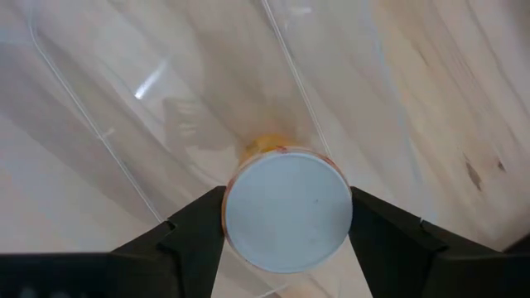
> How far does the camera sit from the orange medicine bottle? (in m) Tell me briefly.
0.089 metres.
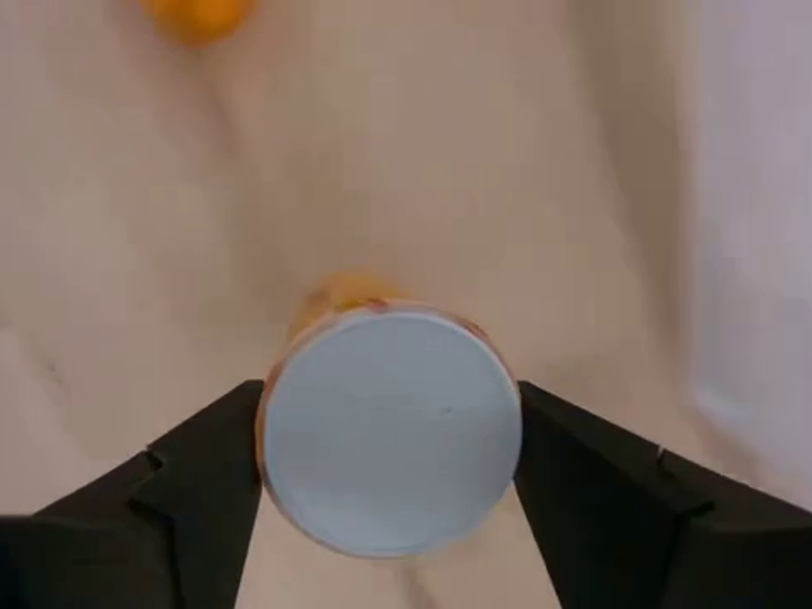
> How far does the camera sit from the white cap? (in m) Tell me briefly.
0.089 metres.
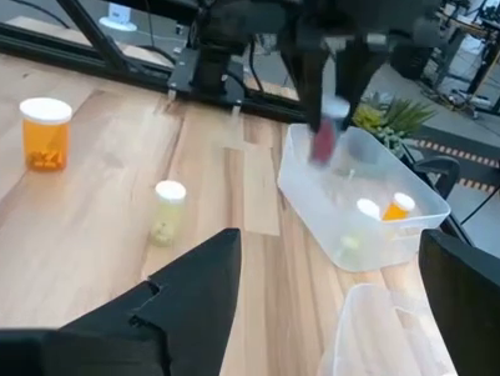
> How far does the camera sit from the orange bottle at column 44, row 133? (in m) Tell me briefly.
0.394 metres.
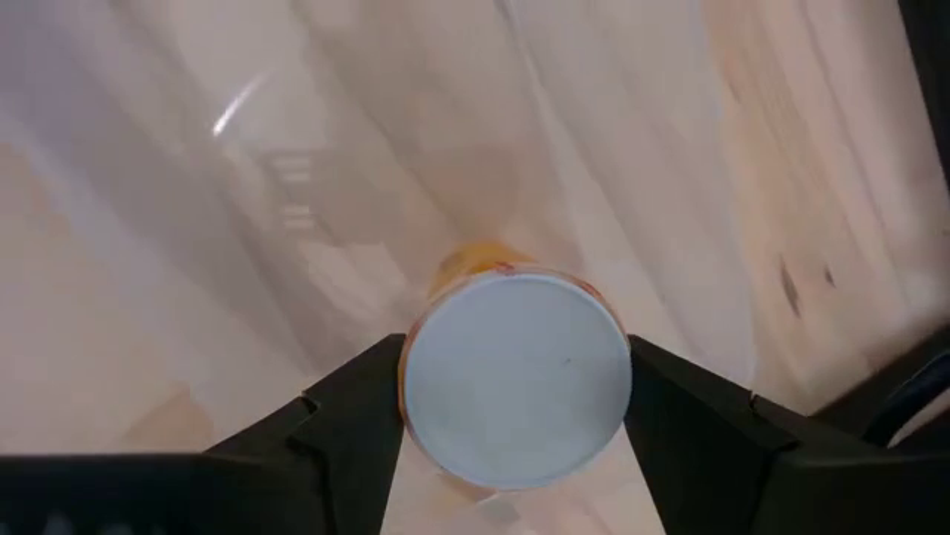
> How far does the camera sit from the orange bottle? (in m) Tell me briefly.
0.090 metres.
